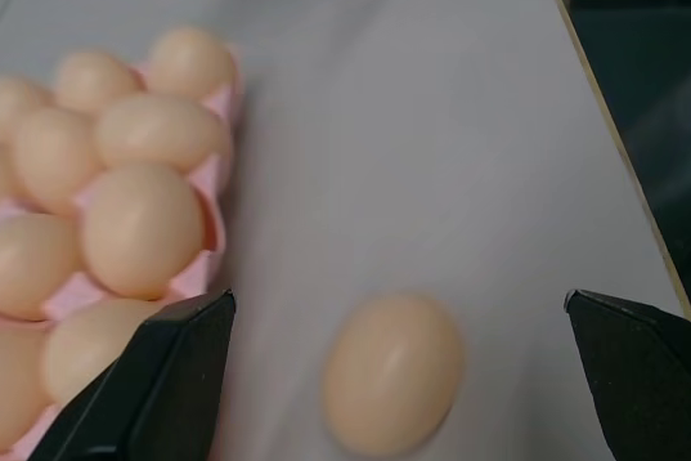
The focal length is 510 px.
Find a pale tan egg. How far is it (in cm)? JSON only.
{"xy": [395, 366], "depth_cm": 12.6}
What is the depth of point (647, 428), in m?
0.077
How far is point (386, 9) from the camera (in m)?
0.253
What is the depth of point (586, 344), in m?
0.096
